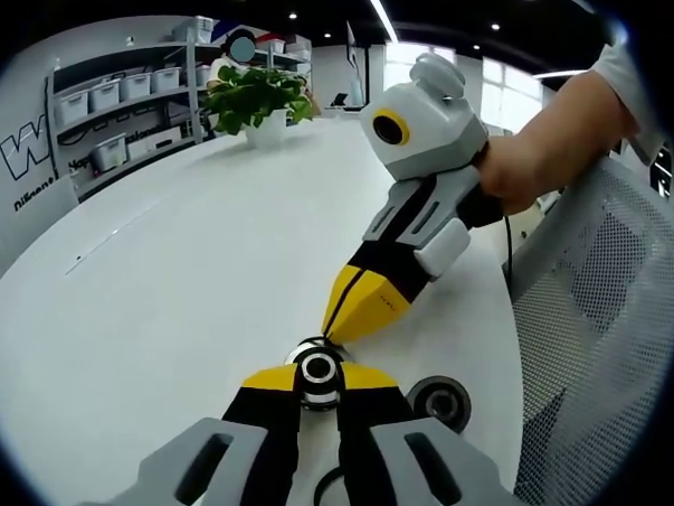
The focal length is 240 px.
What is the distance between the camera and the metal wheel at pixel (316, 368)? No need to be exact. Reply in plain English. Approximately 12 centimeters.
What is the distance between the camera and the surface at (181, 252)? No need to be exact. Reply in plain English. Approximately 24 centimeters.
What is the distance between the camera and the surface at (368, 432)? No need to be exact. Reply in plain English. Approximately 5 centimeters.
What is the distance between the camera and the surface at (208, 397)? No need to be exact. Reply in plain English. Approximately 11 centimeters.
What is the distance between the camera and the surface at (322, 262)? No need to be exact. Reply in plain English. Approximately 23 centimeters.
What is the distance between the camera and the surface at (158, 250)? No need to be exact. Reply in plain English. Approximately 24 centimeters.
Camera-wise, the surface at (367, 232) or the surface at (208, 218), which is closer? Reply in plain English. The surface at (367, 232), I think.
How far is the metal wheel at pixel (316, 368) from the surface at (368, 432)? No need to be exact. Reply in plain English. About 7 centimeters apart.
